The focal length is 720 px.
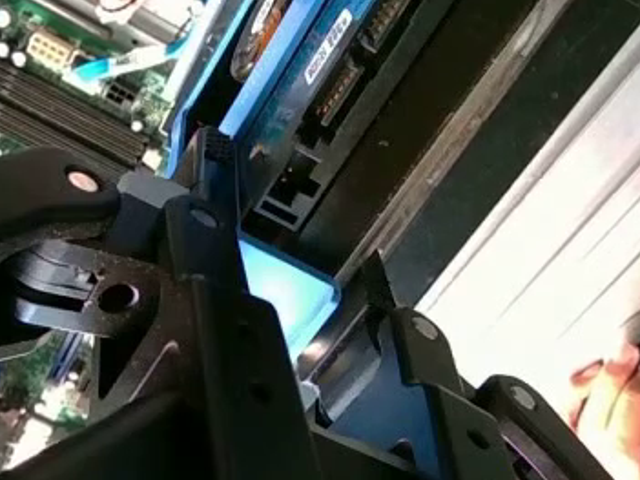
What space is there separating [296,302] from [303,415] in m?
0.057

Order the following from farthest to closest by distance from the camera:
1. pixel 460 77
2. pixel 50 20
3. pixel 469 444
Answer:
pixel 50 20
pixel 460 77
pixel 469 444

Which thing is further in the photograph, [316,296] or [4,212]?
[316,296]

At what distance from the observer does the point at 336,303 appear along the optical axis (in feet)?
0.458

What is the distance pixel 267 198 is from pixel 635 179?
330 mm

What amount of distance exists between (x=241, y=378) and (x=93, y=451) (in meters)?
0.019

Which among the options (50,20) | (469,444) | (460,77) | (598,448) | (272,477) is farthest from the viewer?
(598,448)

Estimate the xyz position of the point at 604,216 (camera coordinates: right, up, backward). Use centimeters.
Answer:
(15.8, 1.3, -42.5)

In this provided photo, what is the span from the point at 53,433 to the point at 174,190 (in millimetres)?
393

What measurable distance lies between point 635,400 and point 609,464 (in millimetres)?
39

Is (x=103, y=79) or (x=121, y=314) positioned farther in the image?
(x=103, y=79)

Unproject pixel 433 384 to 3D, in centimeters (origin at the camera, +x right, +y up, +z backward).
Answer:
(1.7, -2.2, -11.3)

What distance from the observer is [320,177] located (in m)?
0.140

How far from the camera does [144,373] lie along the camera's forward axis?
0.096 meters

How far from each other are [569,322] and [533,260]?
5.2 cm

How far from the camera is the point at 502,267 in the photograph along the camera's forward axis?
0.439 metres

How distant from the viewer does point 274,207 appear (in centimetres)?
14.1

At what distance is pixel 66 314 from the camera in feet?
0.341

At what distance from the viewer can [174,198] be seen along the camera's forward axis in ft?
0.384

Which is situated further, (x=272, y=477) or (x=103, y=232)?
(x=103, y=232)

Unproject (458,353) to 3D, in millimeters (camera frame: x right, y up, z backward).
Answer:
(86, -71, -465)

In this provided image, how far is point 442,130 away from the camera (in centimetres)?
13.7

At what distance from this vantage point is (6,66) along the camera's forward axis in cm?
34.8
